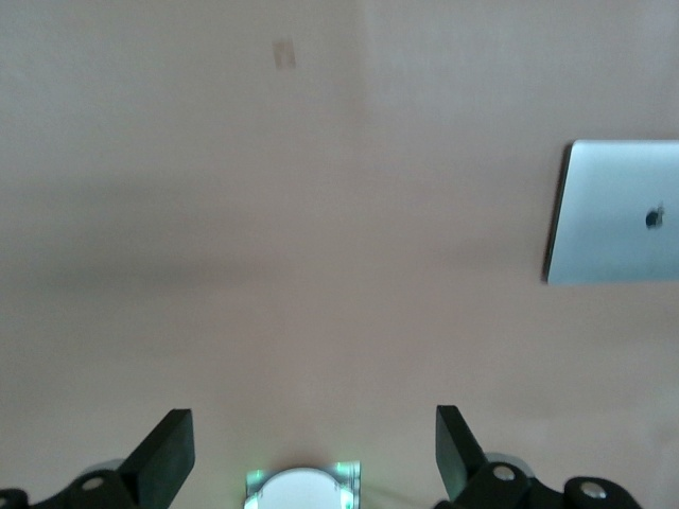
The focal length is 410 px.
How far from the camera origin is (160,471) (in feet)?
0.402

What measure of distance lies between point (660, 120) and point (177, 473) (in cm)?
70.2

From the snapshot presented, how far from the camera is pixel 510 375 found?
68.2 cm

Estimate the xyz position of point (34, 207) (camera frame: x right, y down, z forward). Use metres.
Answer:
(-0.382, -0.064, 0.504)

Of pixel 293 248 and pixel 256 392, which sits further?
pixel 256 392

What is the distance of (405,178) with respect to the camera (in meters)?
0.548

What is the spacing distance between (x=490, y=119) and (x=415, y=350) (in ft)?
1.155

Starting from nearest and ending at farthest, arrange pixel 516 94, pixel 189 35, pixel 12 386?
pixel 189 35 → pixel 516 94 → pixel 12 386

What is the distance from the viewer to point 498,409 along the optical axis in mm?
704

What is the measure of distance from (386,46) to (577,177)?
0.320 meters

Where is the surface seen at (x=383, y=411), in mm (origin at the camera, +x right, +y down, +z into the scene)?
(67, 252, 676)

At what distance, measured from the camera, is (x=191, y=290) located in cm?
56.5

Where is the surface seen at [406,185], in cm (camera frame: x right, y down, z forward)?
(8.6, -9.9, 55.1)

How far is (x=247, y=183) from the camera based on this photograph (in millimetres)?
526

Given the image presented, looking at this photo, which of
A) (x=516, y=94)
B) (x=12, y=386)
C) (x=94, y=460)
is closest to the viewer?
(x=516, y=94)

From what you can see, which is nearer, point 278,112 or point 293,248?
point 278,112

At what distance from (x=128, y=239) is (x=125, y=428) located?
309 millimetres

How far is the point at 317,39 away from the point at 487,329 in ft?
1.569

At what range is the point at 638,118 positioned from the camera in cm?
55.7

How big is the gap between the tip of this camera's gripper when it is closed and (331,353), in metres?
0.469

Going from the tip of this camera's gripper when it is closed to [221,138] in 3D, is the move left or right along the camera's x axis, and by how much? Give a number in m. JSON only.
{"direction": "left", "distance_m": 0.139}

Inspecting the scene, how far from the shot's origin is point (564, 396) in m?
0.712

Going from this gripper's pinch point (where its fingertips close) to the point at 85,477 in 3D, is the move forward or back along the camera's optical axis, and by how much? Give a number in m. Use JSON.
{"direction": "back", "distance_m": 0.060}

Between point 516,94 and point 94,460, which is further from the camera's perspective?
point 94,460

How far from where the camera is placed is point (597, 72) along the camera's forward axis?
530mm

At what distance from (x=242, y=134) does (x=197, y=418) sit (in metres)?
0.436

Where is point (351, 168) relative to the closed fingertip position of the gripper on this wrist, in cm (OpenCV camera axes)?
(2.2, -18.1, 37.1)
